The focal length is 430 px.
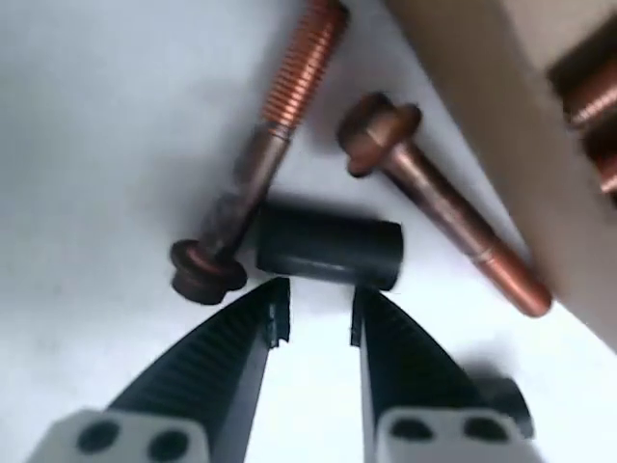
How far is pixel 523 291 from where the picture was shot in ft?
0.399

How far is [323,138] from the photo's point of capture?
0.112 metres

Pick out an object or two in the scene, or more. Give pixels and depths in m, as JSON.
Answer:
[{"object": "black sleeve", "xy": [331, 251], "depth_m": 0.115}, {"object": "long bolt", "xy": [266, 159], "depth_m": 0.106}]

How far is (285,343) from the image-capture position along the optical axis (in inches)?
5.32

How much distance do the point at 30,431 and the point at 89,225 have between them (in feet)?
0.270

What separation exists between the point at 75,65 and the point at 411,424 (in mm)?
108

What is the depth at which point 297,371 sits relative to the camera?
0.139 metres

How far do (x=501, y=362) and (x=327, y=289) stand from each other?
0.203 ft

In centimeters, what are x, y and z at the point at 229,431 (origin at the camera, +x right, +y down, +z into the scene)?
(-1.7, 3.9, 8.6)

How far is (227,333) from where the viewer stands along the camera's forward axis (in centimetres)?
10.9

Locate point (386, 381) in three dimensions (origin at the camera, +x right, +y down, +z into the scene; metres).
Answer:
(0.015, 0.032, 0.092)

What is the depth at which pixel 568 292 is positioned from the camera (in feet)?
0.405

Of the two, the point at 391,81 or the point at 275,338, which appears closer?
the point at 391,81

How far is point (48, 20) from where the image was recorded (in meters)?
0.100

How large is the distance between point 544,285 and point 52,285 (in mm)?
143

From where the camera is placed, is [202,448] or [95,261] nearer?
[202,448]

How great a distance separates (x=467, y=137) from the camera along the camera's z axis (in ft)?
0.367

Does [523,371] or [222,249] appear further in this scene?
[523,371]
